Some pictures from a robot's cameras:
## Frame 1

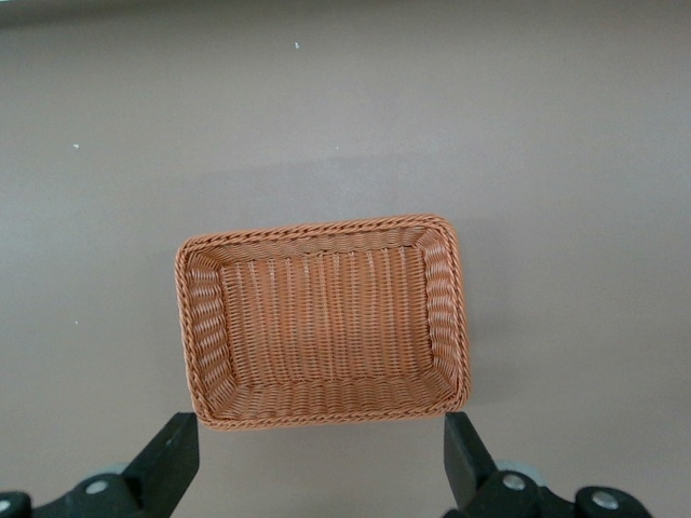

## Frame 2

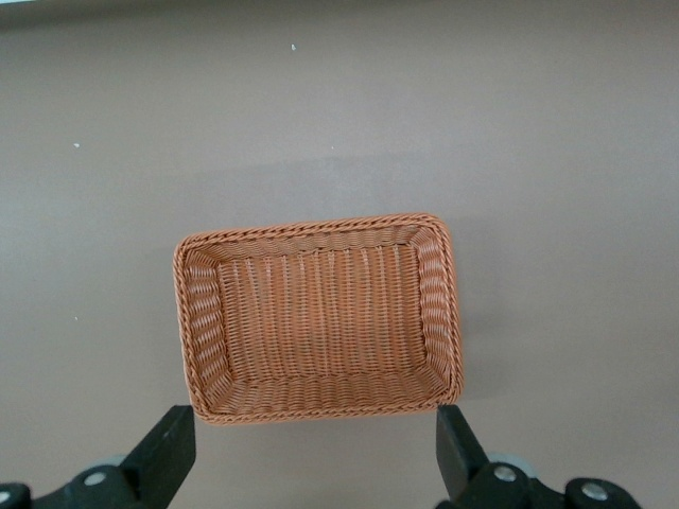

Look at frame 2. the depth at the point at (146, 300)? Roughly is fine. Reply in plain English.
That's 0.56 metres.

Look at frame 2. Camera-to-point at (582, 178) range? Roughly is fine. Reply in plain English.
Somewhere near 0.53 metres.

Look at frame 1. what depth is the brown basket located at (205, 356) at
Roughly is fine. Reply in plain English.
It's roughly 0.52 metres from the lens.

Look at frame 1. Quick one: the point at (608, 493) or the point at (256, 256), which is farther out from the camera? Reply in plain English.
The farther one is the point at (256, 256).

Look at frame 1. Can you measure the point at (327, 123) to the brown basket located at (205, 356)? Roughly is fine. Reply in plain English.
0.33 metres or so.

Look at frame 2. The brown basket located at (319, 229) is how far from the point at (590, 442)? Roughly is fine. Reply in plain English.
That's roughly 0.47 metres.

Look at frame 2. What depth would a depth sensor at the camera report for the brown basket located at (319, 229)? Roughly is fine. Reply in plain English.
About 0.48 metres.

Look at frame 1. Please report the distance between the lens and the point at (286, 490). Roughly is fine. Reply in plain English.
Around 0.56 metres.

